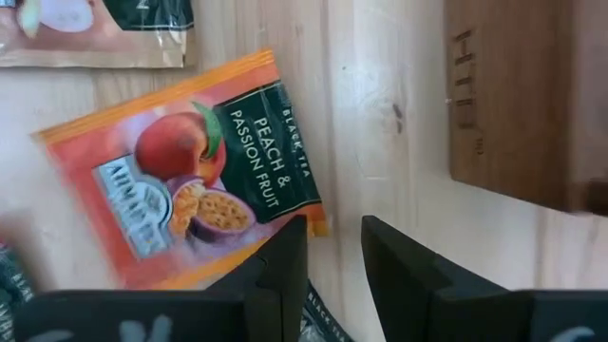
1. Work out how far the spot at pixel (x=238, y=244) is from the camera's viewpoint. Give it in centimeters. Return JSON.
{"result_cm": 10.9}
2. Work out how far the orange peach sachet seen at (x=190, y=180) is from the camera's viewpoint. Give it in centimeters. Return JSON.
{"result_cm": 10.3}
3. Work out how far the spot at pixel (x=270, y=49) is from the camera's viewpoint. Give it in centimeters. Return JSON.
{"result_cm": 10.3}
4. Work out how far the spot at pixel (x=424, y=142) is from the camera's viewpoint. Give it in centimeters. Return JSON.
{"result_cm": 11.1}
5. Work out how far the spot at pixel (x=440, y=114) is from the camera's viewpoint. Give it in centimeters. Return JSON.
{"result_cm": 11.0}
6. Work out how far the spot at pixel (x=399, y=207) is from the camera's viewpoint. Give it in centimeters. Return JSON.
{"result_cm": 11.4}
